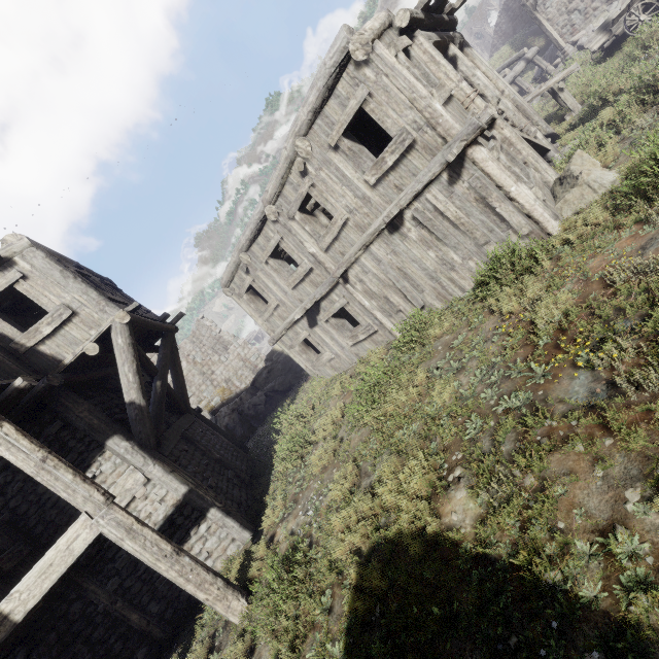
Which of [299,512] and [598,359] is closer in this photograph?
[598,359]

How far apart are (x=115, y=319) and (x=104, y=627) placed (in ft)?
22.2

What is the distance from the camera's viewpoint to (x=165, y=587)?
24.7ft

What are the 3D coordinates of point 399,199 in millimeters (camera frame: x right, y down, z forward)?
(1561, -2925, 7398)

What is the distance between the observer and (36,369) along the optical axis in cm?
743

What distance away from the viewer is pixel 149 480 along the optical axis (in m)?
7.64

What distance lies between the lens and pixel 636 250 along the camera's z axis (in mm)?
4508

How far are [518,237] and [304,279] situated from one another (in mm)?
5950

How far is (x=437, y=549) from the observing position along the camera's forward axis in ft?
12.0

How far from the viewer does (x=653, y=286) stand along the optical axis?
3.82m

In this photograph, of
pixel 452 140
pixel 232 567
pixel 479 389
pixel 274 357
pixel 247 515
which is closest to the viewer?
pixel 479 389

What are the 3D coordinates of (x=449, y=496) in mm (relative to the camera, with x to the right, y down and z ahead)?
(1473, 2055, 4047)

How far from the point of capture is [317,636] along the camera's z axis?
13.3ft

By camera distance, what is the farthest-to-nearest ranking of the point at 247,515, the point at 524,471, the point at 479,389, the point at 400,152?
the point at 247,515, the point at 400,152, the point at 479,389, the point at 524,471

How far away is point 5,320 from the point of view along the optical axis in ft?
24.3

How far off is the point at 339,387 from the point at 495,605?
772 cm

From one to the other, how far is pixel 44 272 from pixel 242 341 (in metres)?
18.4

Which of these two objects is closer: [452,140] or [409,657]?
[409,657]

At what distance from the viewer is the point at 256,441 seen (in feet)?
49.9

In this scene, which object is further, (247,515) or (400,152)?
(247,515)

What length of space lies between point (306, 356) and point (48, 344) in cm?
756

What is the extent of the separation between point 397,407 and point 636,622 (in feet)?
14.8

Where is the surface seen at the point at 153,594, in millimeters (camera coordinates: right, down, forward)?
(-3977, 6007, 7465)
